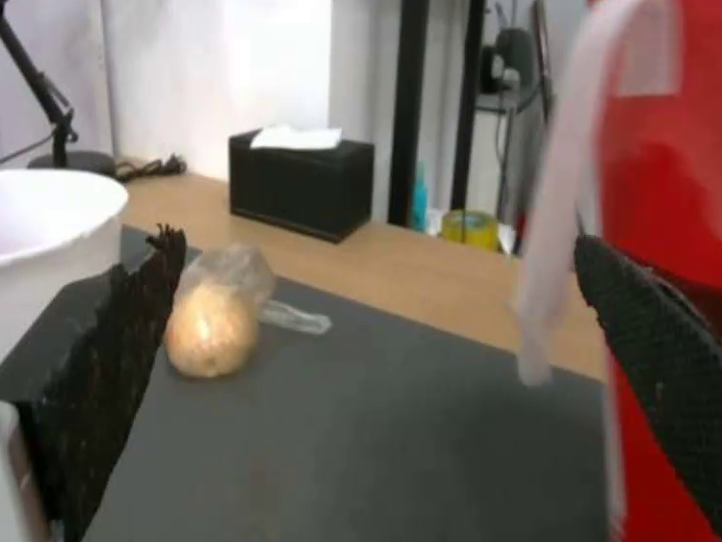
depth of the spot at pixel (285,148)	68.4 cm.
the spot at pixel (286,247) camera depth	67.2 cm.
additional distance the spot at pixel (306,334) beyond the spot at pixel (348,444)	11.7 cm.
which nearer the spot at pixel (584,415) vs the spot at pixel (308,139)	The spot at pixel (584,415).
